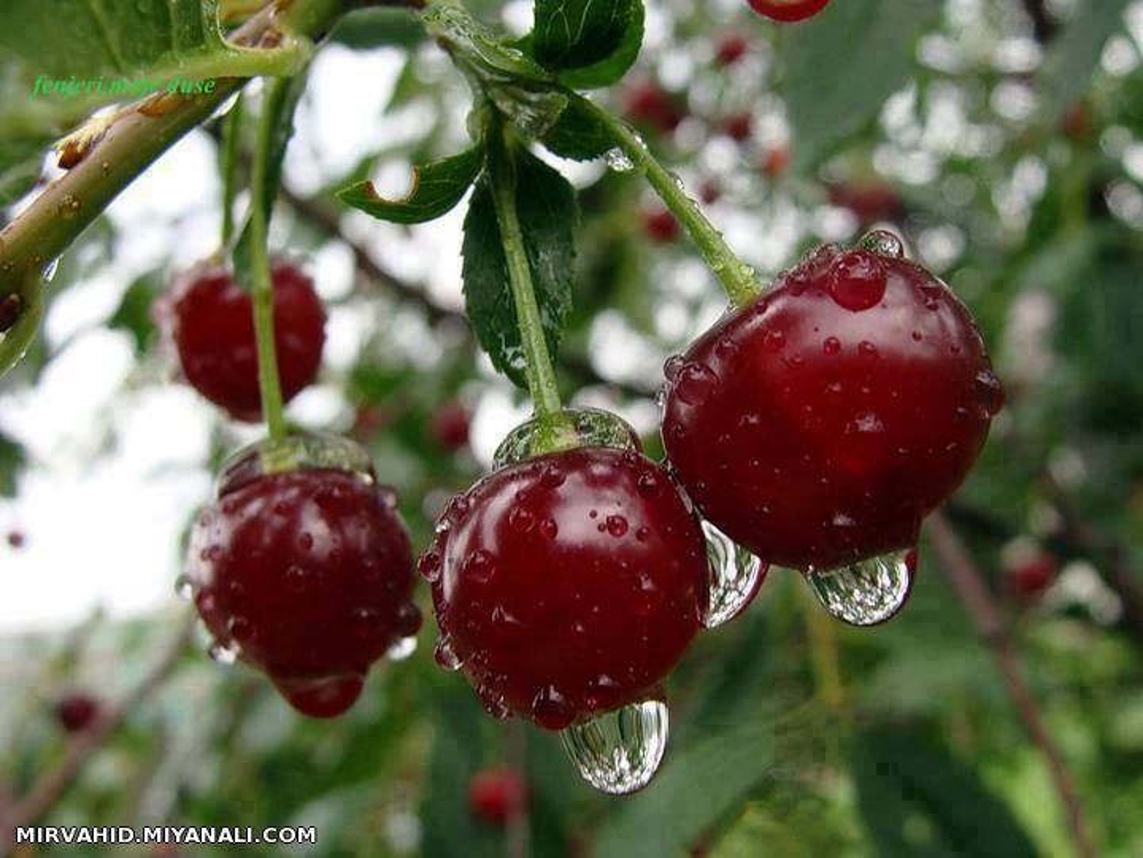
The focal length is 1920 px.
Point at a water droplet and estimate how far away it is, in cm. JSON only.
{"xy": [865, 588], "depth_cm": 11.3}
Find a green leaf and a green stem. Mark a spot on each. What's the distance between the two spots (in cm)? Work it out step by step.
Green leaf: at (542, 255), depth ≈ 12.3 cm
Green stem: at (262, 269), depth ≈ 13.4 cm
Difference in the image plane ≈ 2.0 cm
Depth difference = 13.4 − 12.3 = 1.1 cm
Straight-line distance = √(difference in the image plane² + depth difference²) = √(2.0² + 1.1²) = 2.3 cm
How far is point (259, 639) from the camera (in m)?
0.13
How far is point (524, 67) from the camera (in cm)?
11.3
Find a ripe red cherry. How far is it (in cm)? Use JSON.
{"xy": [832, 407], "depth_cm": 10.5}
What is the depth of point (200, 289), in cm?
15.7
